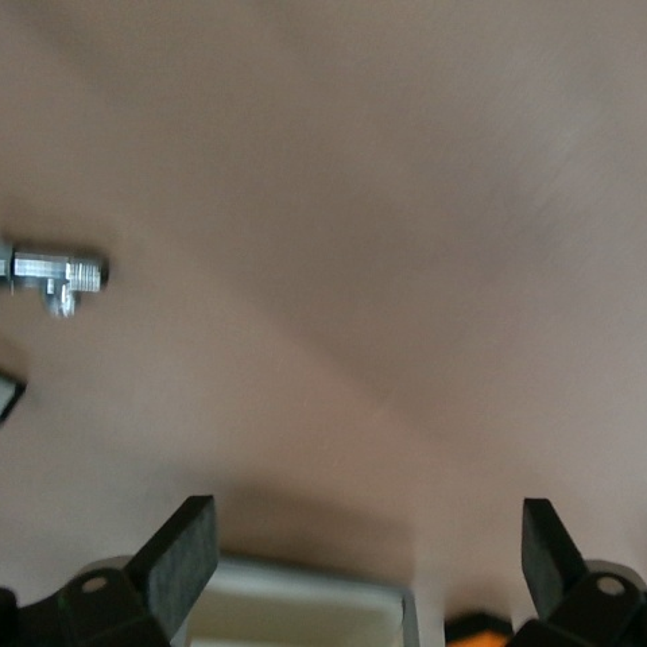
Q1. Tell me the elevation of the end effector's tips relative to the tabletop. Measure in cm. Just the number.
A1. 18

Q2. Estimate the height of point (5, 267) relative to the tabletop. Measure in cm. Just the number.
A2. 2

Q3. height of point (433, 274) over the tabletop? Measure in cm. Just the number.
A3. 0

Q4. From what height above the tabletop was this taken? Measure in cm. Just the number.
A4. 26

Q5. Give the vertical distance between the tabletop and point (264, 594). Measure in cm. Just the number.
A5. 3

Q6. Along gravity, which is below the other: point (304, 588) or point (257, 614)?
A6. point (304, 588)

